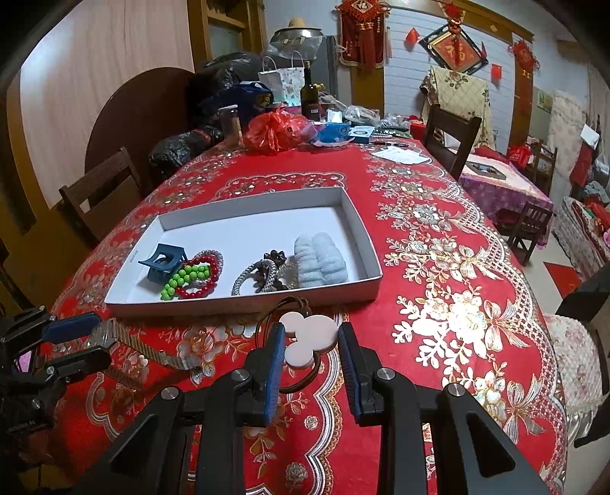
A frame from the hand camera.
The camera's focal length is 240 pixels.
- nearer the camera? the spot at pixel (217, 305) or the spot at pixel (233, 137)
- the spot at pixel (217, 305)
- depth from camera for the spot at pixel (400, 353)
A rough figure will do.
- around 19cm
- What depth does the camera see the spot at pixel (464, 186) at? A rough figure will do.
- around 133cm
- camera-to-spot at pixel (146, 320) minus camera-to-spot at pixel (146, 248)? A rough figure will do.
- around -9cm
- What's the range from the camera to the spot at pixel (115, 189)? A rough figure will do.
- around 70cm
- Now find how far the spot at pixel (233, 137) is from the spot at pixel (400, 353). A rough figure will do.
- around 89cm
